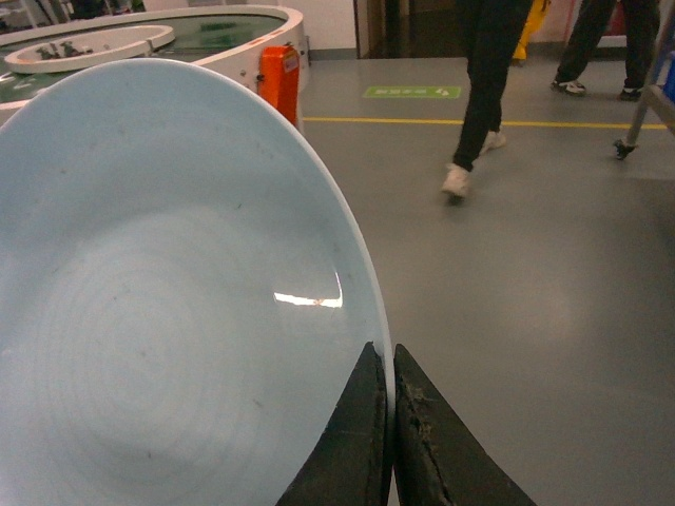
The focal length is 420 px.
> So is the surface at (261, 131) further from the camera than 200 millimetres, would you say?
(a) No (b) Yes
(a) No
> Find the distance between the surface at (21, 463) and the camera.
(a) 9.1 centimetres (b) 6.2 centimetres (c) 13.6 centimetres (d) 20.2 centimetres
(c) 13.6 centimetres
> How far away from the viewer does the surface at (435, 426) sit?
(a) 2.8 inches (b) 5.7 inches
(a) 2.8 inches
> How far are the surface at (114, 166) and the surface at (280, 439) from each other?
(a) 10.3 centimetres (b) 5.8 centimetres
(a) 10.3 centimetres
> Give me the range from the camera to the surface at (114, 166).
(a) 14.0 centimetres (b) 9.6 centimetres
(a) 14.0 centimetres
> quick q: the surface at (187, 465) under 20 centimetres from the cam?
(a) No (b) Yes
(b) Yes
